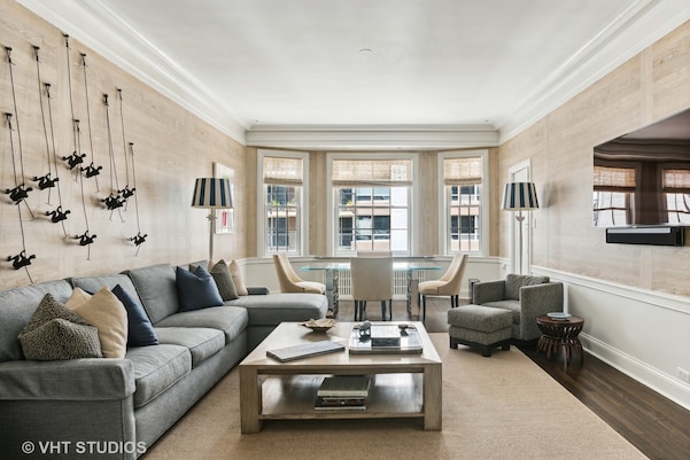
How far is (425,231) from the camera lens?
745cm

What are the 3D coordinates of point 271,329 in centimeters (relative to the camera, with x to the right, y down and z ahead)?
(-69, 94, 417)

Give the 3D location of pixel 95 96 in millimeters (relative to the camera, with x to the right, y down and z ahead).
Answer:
(-1936, -1035, 3430)

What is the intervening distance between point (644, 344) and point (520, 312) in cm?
108

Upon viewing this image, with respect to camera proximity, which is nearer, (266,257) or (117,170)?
(117,170)

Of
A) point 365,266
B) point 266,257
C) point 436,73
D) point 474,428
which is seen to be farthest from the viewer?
point 266,257

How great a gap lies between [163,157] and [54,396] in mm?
2849

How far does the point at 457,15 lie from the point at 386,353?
2560 millimetres

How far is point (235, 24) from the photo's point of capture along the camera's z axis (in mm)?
3522

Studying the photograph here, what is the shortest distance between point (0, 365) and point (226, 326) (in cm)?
158

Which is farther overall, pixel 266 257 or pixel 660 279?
pixel 266 257

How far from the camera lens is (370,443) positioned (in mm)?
2438

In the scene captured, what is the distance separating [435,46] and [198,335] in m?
3.11

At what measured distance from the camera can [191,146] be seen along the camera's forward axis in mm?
5087

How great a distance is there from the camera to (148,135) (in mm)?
4178

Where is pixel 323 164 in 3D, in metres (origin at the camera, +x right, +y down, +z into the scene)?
(-0.37, -1.11, 7.48)

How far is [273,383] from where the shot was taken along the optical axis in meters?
3.07

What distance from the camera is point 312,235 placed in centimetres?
747

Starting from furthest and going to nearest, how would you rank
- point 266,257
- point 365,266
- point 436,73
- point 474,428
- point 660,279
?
1. point 266,257
2. point 365,266
3. point 436,73
4. point 660,279
5. point 474,428

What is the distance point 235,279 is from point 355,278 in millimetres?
1508

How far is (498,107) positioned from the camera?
5.89 meters

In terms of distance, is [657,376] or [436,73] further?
[436,73]

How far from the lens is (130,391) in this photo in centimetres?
213
